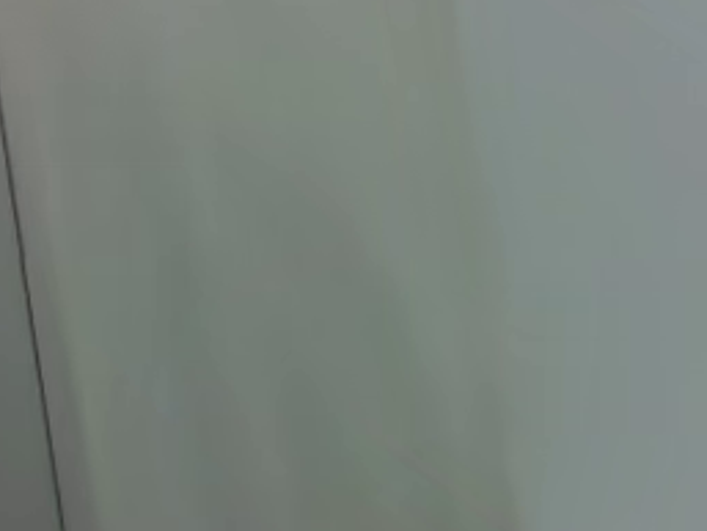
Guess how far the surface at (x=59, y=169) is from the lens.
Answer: Around 171.8 centimetres
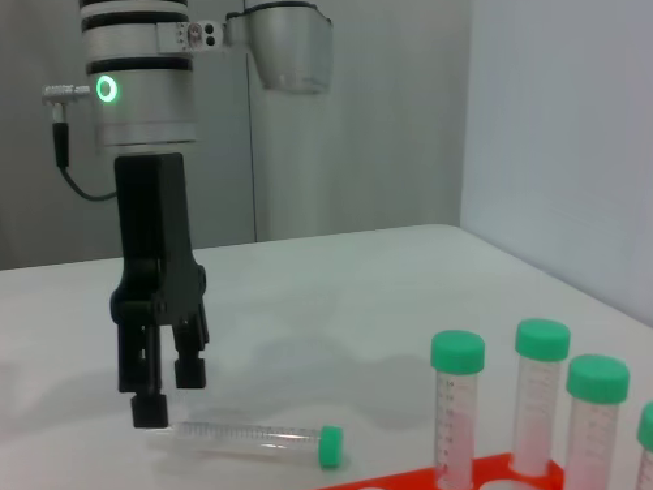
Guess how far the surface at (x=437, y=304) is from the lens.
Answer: Around 74.1 centimetres
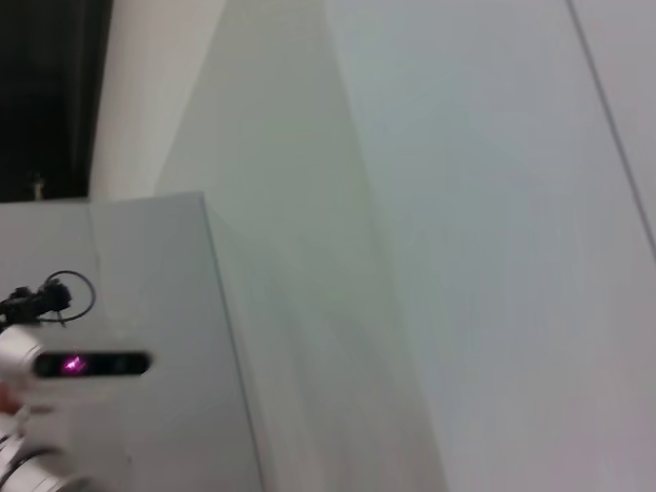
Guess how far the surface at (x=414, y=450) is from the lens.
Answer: Around 100.6 centimetres
